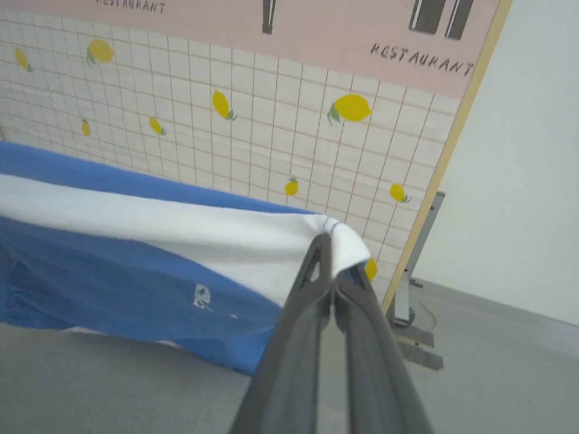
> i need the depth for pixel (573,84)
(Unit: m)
~0.527 meters
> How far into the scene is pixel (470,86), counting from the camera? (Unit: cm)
~47.4 centimeters
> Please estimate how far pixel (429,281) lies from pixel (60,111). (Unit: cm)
~114.6 centimeters
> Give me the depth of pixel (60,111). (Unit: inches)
~33.2 inches
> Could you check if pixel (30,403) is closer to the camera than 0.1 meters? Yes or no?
no
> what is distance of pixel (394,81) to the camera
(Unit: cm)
~51.3 centimeters
